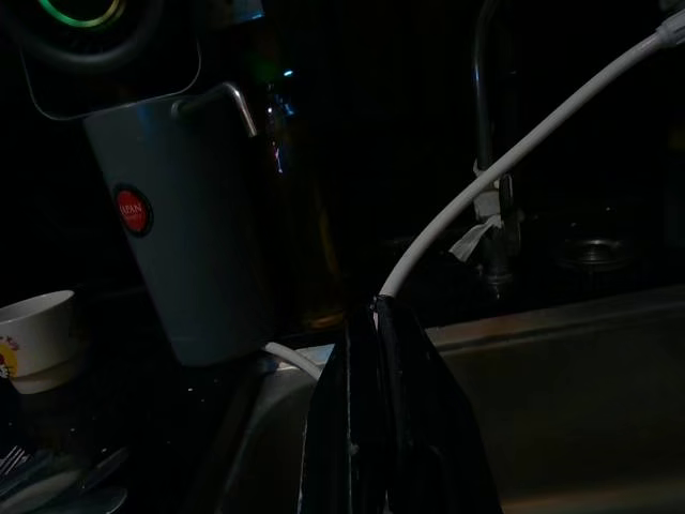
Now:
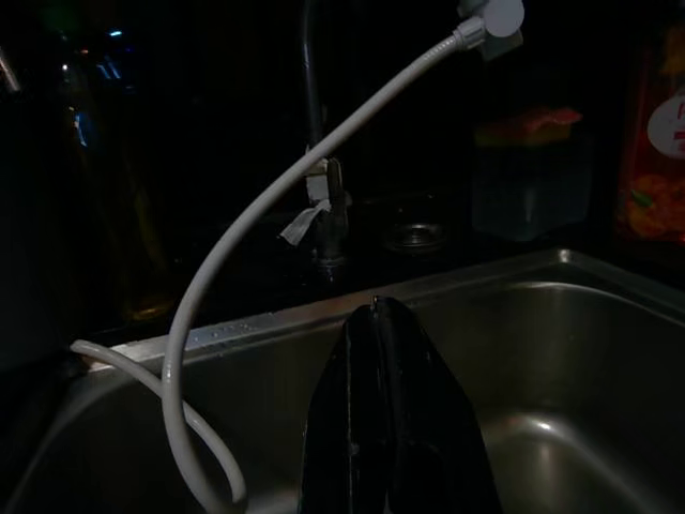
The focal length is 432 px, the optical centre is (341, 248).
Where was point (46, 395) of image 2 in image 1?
[248, 387]
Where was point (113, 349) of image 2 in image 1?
[298, 352]
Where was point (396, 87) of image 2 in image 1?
[582, 96]
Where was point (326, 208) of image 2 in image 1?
[497, 224]
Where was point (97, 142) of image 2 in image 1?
[291, 170]
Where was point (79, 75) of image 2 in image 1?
[280, 116]
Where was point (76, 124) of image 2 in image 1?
[276, 155]
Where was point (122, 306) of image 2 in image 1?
[303, 314]
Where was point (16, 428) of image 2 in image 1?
[231, 411]
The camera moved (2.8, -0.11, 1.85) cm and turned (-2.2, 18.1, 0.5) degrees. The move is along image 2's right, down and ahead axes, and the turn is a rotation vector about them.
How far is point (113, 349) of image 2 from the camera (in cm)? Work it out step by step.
In image 1: (298, 352)
Lens distortion: small
Corrected for the turn = (298, 352) rotated by (2.2, -18.1, -0.5) degrees = (153, 344)
Shift in x = 153 - 113 = 40 px
Pixels from centre = 153 - 341 = -188 px
Depth = (focal length · move right - pixels from centre · move ahead) / shift = (432 · 2.8 - (-188) · 1.85) / 40 = (1209.6 - (-347.8)) / 40 = 1557.4 / 40 = 38.9 cm
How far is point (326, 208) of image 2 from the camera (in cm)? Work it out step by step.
In image 1: (497, 224)
Lens distortion: small
Corrected for the turn = (497, 224) rotated by (2.2, -18.1, -0.5) degrees = (354, 208)
Shift in x = 354 - 326 = 28 px
Pixels from centre = 354 - 341 = 13 px
Depth = (focal length · move right - pixels from centre · move ahead) / shift = (432 · 2.8 - 13 · 1.85) / 28 = (1209.6 - 24.05) / 28 = 1185.55 / 28 = 42.3 cm
